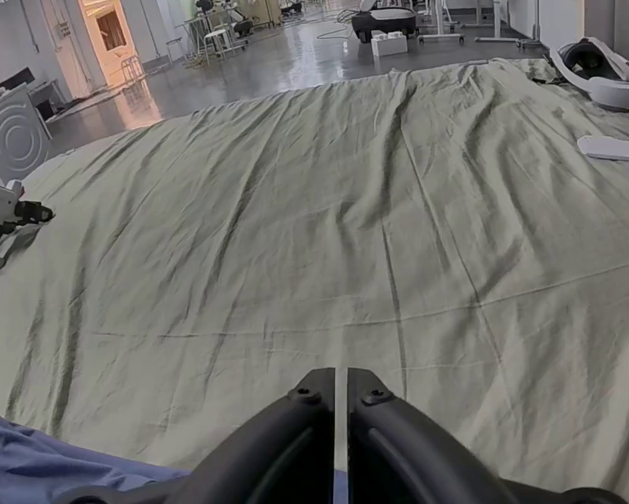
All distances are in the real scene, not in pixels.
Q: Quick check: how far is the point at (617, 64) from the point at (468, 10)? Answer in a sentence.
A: The point at (468, 10) lies at a distance from the point at (617, 64) of about 474.7 cm.
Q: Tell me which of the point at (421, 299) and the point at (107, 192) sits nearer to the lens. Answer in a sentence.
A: In the comparison between the point at (421, 299) and the point at (107, 192), the closer to the camera is the point at (421, 299).
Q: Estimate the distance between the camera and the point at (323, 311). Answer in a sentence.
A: From the viewpoint of this photo, the point at (323, 311) is 33.1 cm away.
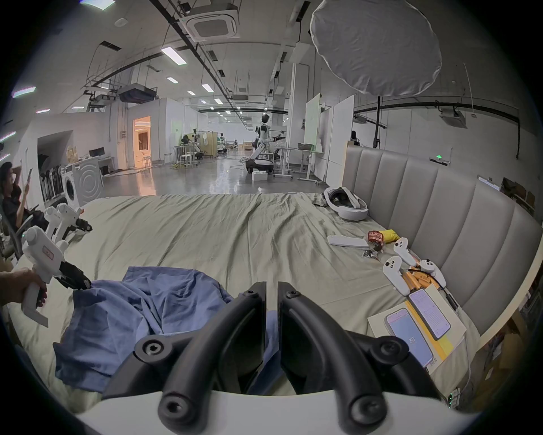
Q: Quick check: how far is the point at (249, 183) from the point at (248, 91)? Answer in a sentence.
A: The point at (248, 91) lies at a distance from the point at (249, 183) of about 547.4 cm.
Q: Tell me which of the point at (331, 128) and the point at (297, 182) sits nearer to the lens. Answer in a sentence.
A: In the comparison between the point at (331, 128) and the point at (297, 182), the closer to the camera is the point at (331, 128).
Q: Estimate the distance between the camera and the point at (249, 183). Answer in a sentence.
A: From the viewpoint of this photo, the point at (249, 183) is 318.2 cm away.
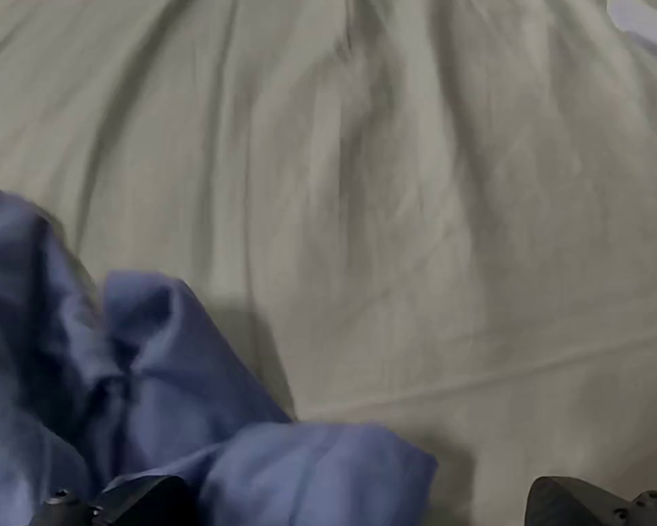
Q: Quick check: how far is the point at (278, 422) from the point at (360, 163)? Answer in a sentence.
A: The point at (360, 163) lies at a distance from the point at (278, 422) of about 9.6 cm.
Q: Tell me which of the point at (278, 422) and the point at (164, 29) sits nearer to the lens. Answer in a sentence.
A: In the comparison between the point at (278, 422) and the point at (164, 29), the closer to the camera is the point at (278, 422).
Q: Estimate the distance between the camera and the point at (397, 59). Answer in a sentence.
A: From the viewpoint of this photo, the point at (397, 59) is 17.2 cm away.
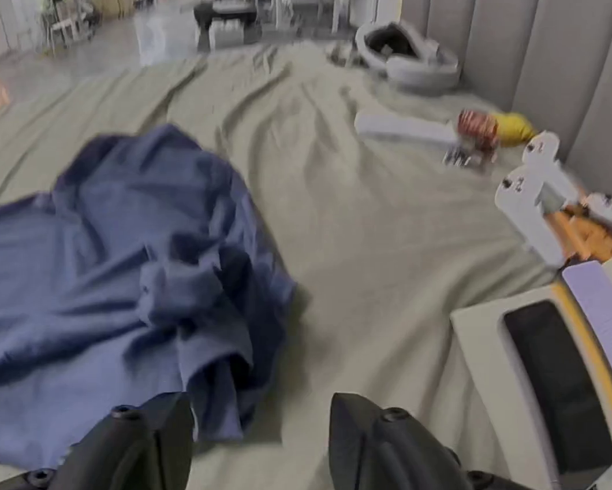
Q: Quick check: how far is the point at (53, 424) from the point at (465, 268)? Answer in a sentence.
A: The point at (465, 268) lies at a distance from the point at (53, 424) of about 35.2 cm.
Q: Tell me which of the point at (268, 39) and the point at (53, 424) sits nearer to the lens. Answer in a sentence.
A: In the comparison between the point at (268, 39) and the point at (53, 424), the closer to the camera is the point at (53, 424).
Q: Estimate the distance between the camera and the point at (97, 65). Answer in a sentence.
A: From the viewpoint of this photo, the point at (97, 65) is 269.1 cm away.
